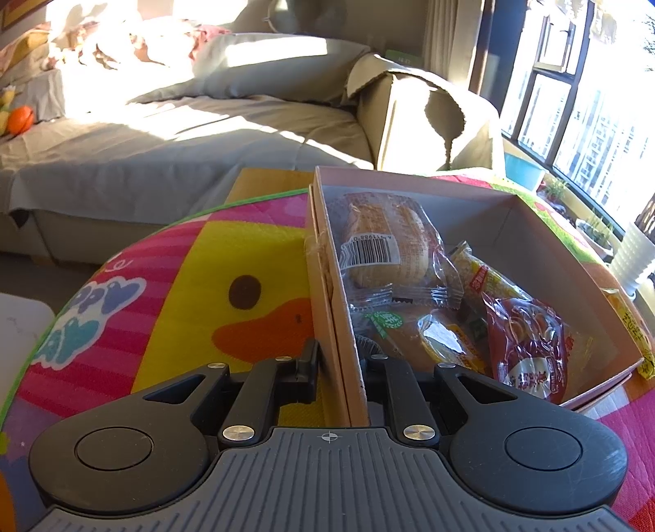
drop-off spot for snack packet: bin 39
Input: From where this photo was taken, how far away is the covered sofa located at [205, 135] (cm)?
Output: 65.5 cm
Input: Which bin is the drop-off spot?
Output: bin 39
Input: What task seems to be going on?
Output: Handling packaged snacks in a box
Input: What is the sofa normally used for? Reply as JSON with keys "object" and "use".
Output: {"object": "sofa", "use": "sitting or lounging"}
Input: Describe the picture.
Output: A black gripper faces an open box of wrapped snacks on a colourful duck-patterned surface, with a sunlit sofa and a window behind.
